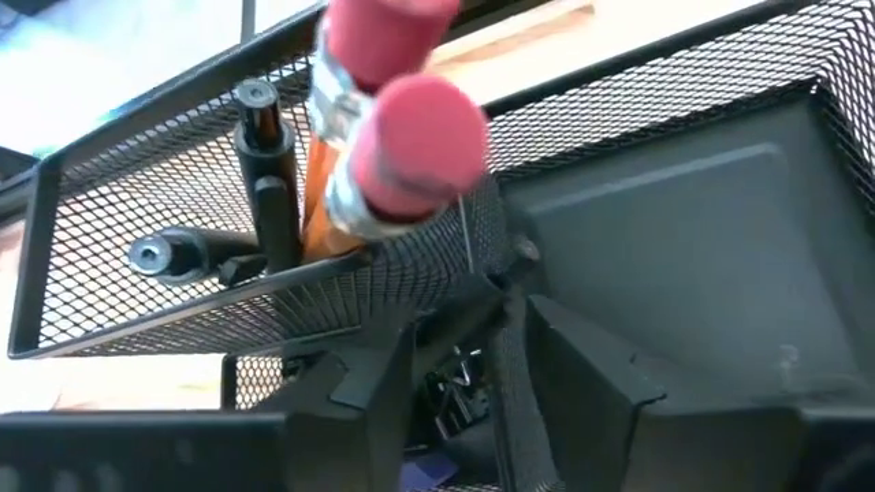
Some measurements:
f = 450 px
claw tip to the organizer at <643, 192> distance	77 millimetres
